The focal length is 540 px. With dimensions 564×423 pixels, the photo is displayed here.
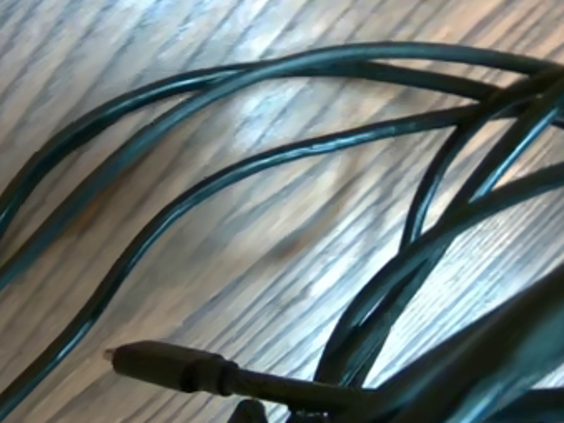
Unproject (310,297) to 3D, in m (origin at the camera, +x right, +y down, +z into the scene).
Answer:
(0.009, 0.027, 0.166)

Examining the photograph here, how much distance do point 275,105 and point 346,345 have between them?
0.070 m

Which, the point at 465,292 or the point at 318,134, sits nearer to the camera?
the point at 318,134

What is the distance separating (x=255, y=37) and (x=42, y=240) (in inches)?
3.13

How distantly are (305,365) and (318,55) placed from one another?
0.094 m

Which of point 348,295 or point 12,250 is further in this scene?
point 348,295

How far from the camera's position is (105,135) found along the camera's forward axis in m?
0.146

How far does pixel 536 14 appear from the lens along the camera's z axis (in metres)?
0.166

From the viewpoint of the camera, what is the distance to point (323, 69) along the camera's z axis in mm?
153

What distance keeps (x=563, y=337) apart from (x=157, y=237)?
4.35 inches

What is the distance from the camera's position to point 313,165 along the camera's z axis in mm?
160

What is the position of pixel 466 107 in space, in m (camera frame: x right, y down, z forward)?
(0.055, -0.031, 0.161)

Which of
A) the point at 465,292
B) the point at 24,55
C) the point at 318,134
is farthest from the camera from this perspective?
the point at 465,292

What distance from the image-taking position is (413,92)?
162mm

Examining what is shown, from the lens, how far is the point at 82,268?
0.150 m

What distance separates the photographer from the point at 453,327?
7.10 inches

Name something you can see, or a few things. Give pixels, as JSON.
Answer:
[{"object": "small plug", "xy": [172, 365]}]

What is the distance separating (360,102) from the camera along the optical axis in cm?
15.9
